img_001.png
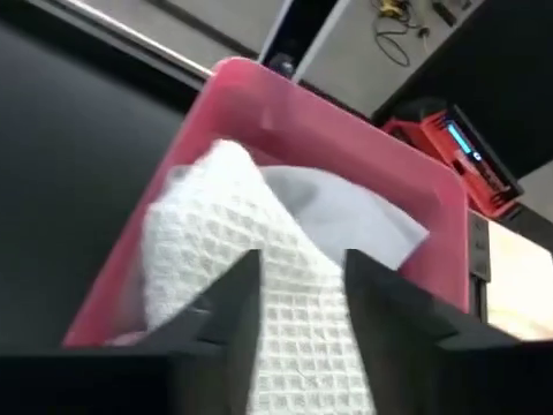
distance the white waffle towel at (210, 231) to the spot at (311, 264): 4.8 cm
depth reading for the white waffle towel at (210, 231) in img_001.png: 14.4 cm
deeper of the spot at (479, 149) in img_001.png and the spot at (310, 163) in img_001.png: The spot at (479, 149) in img_001.png
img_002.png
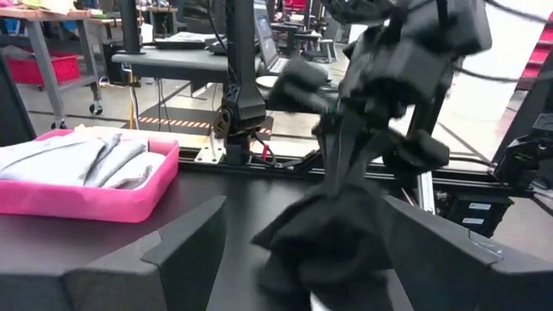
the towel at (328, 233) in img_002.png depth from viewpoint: 27.1 cm
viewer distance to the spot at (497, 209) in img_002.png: 59.4 cm
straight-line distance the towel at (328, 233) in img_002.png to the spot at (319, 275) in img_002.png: 6.5 cm
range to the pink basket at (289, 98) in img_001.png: 23.7 cm
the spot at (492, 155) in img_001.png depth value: 113.7 cm
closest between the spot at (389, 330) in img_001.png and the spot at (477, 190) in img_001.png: The spot at (389, 330) in img_001.png
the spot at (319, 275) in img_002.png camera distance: 30.4 cm
